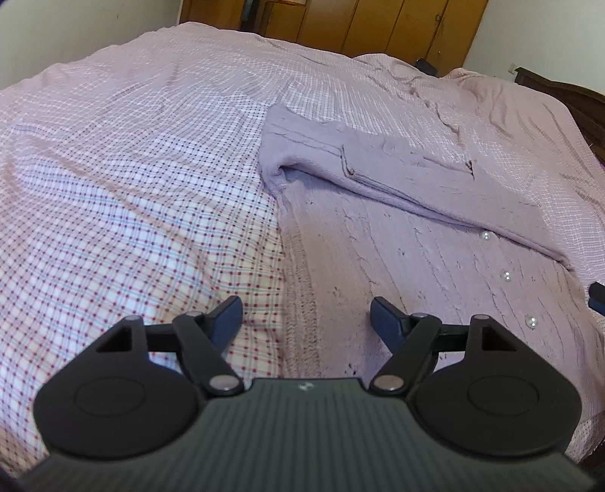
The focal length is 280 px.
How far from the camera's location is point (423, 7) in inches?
78.01

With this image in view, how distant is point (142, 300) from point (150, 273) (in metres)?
0.019

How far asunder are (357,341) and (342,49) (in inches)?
115.44

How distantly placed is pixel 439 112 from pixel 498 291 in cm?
79.4

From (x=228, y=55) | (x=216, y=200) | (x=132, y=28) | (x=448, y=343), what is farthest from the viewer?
(x=132, y=28)

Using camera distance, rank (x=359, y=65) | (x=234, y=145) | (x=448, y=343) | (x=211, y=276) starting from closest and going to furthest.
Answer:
(x=448, y=343) → (x=211, y=276) → (x=234, y=145) → (x=359, y=65)

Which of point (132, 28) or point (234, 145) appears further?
point (132, 28)

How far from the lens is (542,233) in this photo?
1.204 feet

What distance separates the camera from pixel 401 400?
0.171 ft

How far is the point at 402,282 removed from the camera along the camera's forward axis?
0.199 metres

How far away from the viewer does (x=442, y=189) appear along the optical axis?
1.145ft

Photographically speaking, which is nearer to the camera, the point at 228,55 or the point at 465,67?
the point at 228,55

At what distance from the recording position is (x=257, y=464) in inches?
1.44

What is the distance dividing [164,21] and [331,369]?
3.726 m

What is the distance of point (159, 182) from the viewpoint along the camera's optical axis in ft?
0.703

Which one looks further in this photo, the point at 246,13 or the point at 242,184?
the point at 246,13

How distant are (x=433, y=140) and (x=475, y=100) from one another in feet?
3.187

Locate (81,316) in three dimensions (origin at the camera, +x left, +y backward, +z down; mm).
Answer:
(123, -109, 45)

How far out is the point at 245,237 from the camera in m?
0.198

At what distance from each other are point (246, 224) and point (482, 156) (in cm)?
64.2

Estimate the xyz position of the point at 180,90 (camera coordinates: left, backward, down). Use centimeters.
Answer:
(20.2, -36.6, -22.3)

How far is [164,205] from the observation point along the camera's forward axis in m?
0.196

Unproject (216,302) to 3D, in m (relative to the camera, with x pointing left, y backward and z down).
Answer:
(0.053, -0.152, 0.040)
